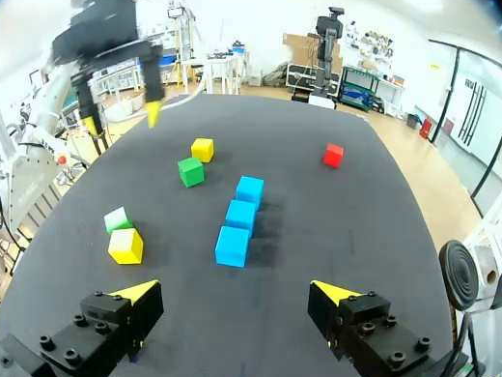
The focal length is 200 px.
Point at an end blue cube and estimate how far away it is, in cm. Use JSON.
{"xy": [233, 241], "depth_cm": 20.1}
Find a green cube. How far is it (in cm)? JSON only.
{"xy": [190, 166], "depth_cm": 28.3}
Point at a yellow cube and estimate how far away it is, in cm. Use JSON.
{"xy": [125, 247], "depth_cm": 18.8}
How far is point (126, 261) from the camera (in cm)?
20.1
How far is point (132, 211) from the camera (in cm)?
26.3
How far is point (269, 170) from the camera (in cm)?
32.9
